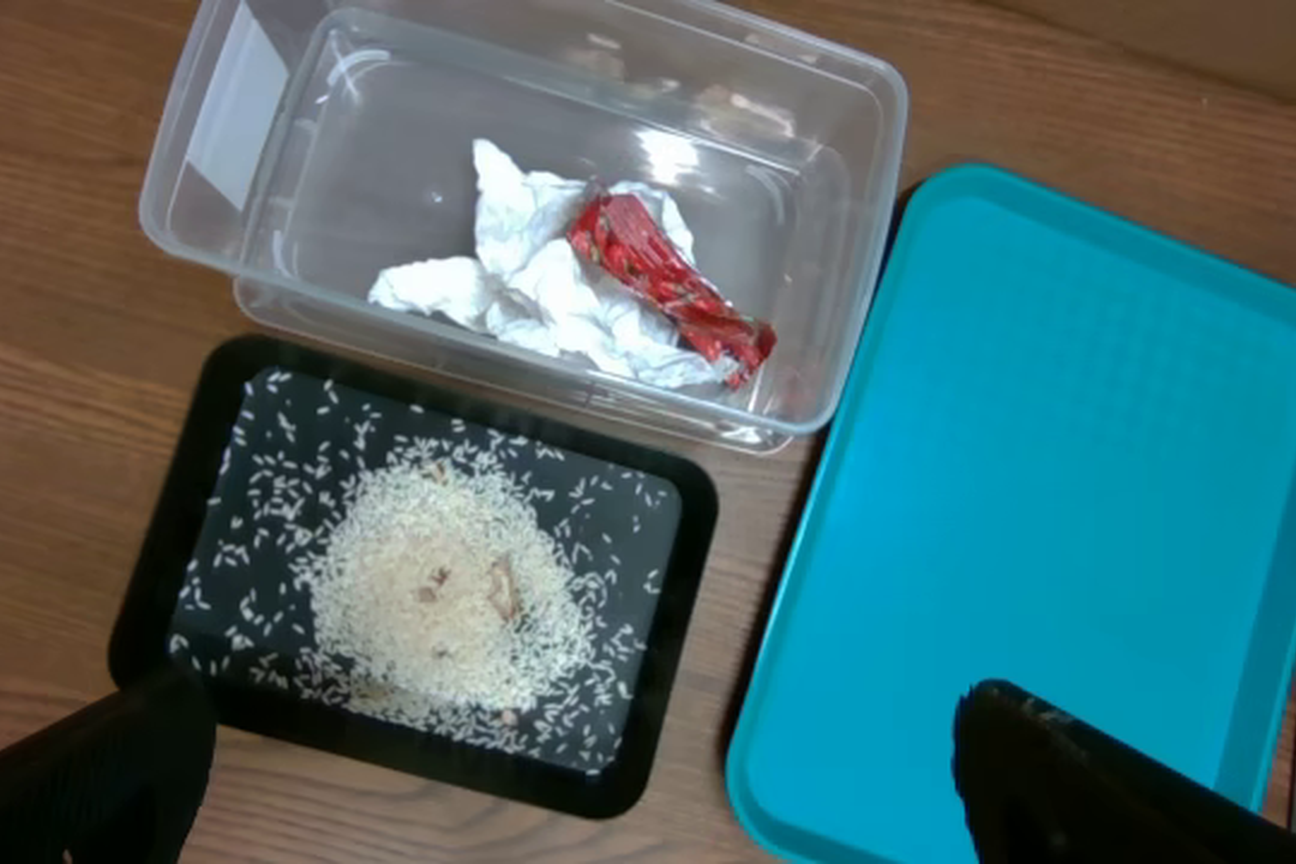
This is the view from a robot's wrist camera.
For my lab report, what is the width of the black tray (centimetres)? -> 19.9 centimetres
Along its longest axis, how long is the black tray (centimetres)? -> 28.7 centimetres
